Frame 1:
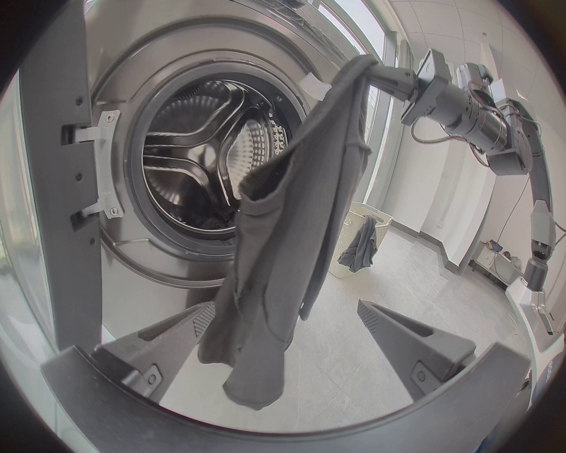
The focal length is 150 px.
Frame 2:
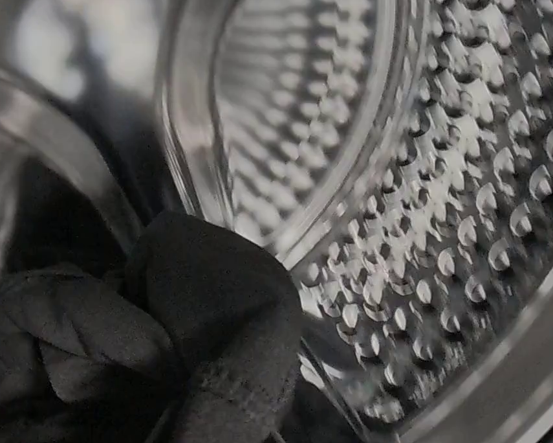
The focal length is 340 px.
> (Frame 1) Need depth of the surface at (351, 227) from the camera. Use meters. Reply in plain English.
I'd say 0.646 m.
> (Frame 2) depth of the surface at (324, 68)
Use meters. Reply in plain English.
It's roughly 0.245 m from the lens.
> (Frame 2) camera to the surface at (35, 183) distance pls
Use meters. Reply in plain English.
About 0.168 m from the camera.
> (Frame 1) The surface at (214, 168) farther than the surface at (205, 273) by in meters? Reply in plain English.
The surface at (214, 168) is 0.176 m farther back.
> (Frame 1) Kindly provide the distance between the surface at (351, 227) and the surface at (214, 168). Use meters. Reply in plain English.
~0.588 m
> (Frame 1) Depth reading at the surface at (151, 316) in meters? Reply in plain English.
0.213 m, roughly.
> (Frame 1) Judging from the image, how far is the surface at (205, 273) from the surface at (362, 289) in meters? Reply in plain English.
Just about 0.740 m.
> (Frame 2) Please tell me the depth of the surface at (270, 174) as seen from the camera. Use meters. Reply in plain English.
Maybe 0.269 m.
